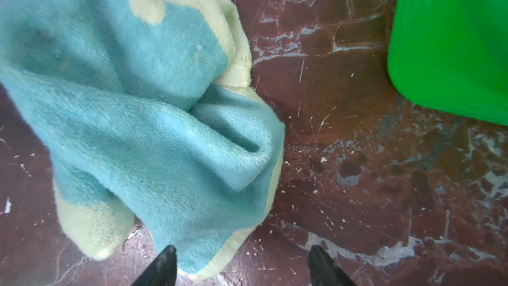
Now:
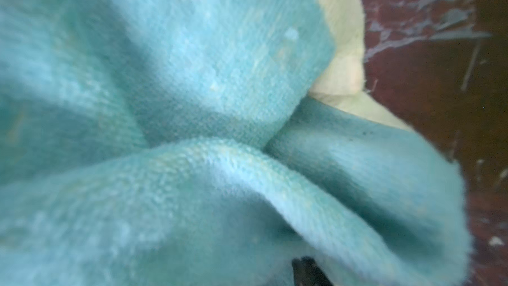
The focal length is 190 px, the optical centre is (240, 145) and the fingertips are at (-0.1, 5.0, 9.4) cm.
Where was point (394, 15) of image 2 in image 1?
[265, 44]
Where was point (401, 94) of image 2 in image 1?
[271, 84]
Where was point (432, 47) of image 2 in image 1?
[284, 60]
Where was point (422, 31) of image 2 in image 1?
[278, 52]
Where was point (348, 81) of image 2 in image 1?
[241, 79]
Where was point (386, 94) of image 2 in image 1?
[264, 84]
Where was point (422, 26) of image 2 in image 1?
[278, 49]
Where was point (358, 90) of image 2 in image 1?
[247, 84]
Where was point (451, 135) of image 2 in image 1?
[297, 104]
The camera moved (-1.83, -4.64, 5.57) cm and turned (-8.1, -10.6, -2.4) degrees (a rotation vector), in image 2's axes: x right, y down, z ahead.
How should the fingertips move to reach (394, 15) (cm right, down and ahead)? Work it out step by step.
Same point in image 1: (265, 44)
Lens distortion: small
Corrected for the turn = (265, 44) rotated by (8.1, 10.6, 2.4) degrees = (312, 2)
Shift in x = 312 - 394 = -82 px
Pixels from centre = 312 - 240 = 72 px
Depth = (focal length * move right - pixels from centre * move ahead) / shift = (190 * (-1.83) - 72 * 5.57) / (-82) = (-347.7 - 401.04) / (-82) = -748.74 / (-82) = 9.1 cm
Right of the camera: about 7.4 cm
Down from the camera: about -5.9 cm
Offset = (right, down, depth) - fingertips = (7.4, -5.9, 9.1) - (-0.1, 5.0, 9.4) = (7.5, -10.9, -0.3) cm
If I closed now, would that point be between the fingertips? no
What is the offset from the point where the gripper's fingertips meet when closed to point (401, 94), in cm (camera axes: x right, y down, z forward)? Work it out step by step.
Same point in image 1: (271, 84)
Lens distortion: small
Corrected for the turn = (271, 84) rotated by (8.1, 10.6, 2.4) degrees = (315, 51)
Shift in x = 315 - 401 = -86 px
Pixels from centre = 315 - 240 = 75 px
Depth = (focal length * move right - pixels from centre * move ahead) / shift = (190 * (-1.83) - 75 * 5.57) / (-86) = (-347.7 - 417.75) / (-86) = -765.45 / (-86) = 8.9 cm
Right of the camera = (x - centre x) * depth / focal length = (401 - 240) * 8.9 / 190 = 7.5 cm
Down from the camera = (y - centre y) * depth / focal length = (94 - 145) * 8.9 / 190 = -2.4 cm
Offset = (right, down, depth) - fingertips = (7.5, -2.4, 8.9) - (-0.1, 5.0, 9.4) = (7.6, -7.4, -0.5) cm
If I closed now, would that point be between the fingertips? no
